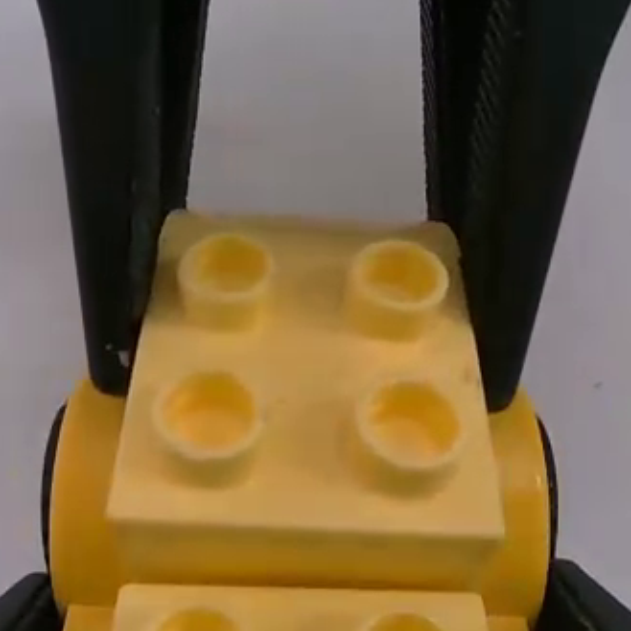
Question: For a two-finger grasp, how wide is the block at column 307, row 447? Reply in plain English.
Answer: Probably around 3.5cm.

